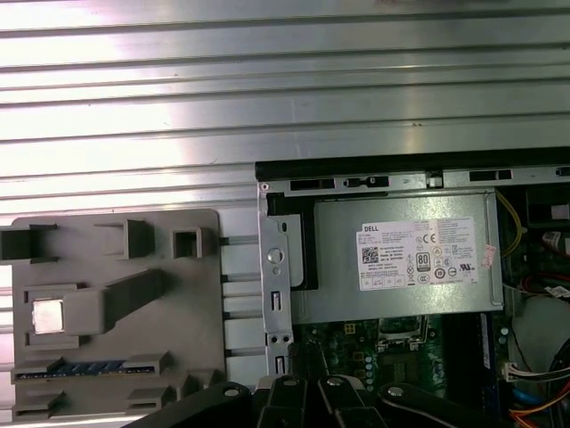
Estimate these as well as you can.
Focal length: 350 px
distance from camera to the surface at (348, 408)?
9.4 centimeters from the camera.
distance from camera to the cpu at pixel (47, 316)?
35.4 centimeters from the camera.
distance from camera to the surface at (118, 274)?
37.1 centimeters from the camera.
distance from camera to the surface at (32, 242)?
36.6 centimeters from the camera.
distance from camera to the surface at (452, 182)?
21.7 centimeters from the camera.
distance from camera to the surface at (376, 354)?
36.0 centimeters from the camera.
